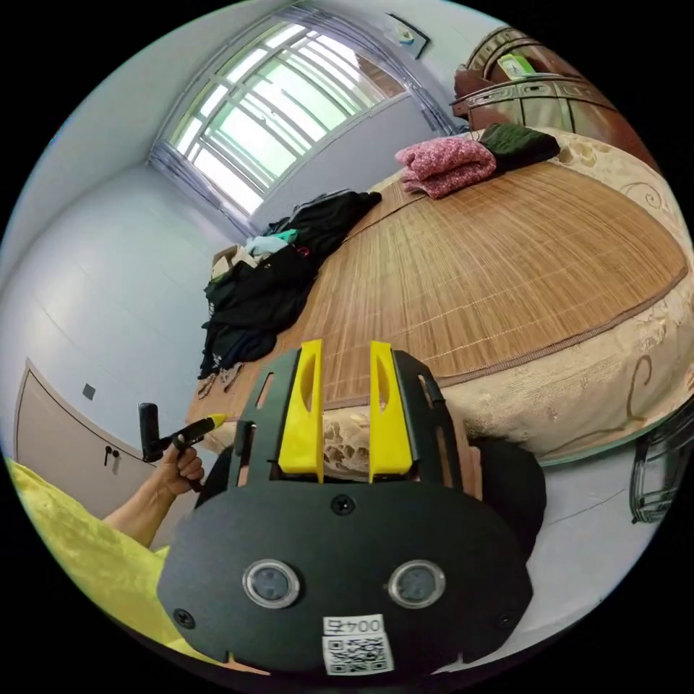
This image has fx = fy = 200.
far object the surface at x=291, y=294 vs the surface at x=429, y=216 ... The surface at x=291, y=294
the surface at x=384, y=205 camera range ... 40.8 inches
closer to viewer the surface at x=366, y=337 vs the surface at x=248, y=320 ... The surface at x=366, y=337
the surface at x=311, y=270 vs the surface at x=452, y=345 closest ... The surface at x=452, y=345
the surface at x=366, y=337 distance from the surface at x=248, y=320 ... 30.6 inches
the surface at x=452, y=345 to the surface at x=291, y=294 straight line ... 33.6 inches
estimated 3D distance, the surface at x=429, y=216 to the surface at x=311, y=270 ... 25.4 inches
